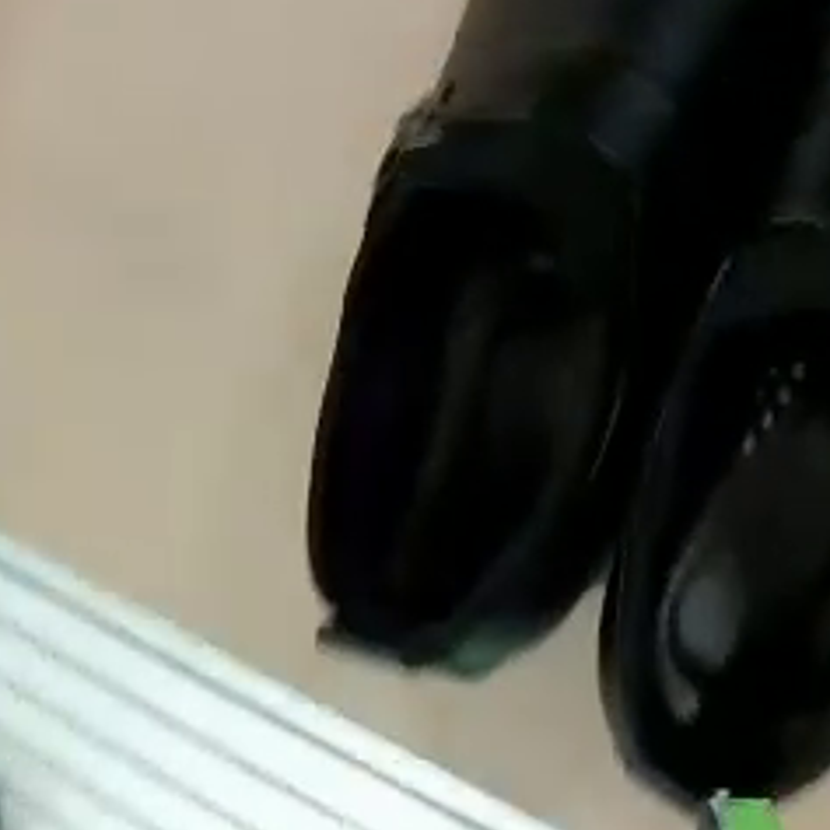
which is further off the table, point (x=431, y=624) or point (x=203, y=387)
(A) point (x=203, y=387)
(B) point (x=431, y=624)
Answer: (B) point (x=431, y=624)
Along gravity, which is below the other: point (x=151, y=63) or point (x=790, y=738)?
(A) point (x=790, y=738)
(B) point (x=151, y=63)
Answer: (B) point (x=151, y=63)
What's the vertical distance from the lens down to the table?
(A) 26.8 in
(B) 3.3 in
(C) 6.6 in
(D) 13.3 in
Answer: (D) 13.3 in
